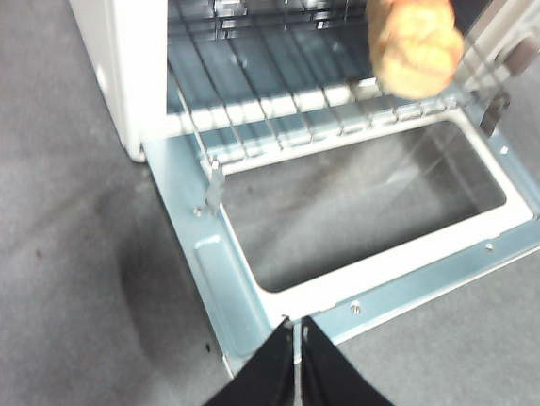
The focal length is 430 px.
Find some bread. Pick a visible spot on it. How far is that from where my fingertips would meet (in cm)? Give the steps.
Where the fingertips would meet: at (298, 313), depth ≈ 13.3 cm
Bread: at (416, 47), depth ≈ 29.5 cm
Forward = object depth - fingertip depth = 29.5 - 13.3 = 16.2 cm
Right of the fingertips ≈ 8.1 cm
Down from the fingertips ≈ -15.0 cm
Straight-line distance = √(forward² + right² + down²) = √(16.2² + 8.1² + (-15.0)²) = 23.5 cm
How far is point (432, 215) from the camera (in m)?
0.37
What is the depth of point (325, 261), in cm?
32.3
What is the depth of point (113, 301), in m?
0.27
